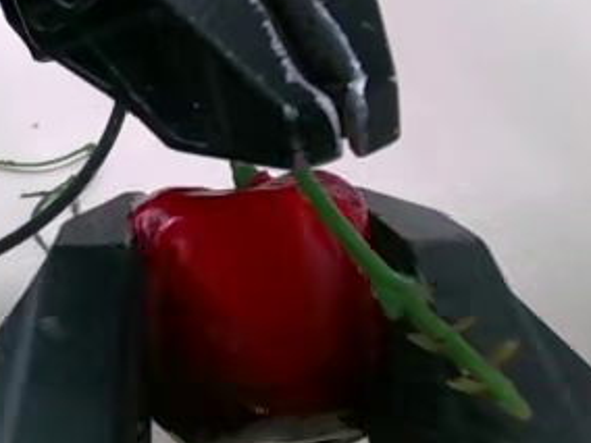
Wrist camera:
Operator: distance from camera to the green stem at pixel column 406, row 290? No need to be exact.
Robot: 3 inches
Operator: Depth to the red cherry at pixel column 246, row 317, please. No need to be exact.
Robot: 3 inches
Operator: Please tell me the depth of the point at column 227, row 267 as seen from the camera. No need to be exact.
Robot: 3 inches
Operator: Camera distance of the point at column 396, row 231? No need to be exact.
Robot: 3 inches
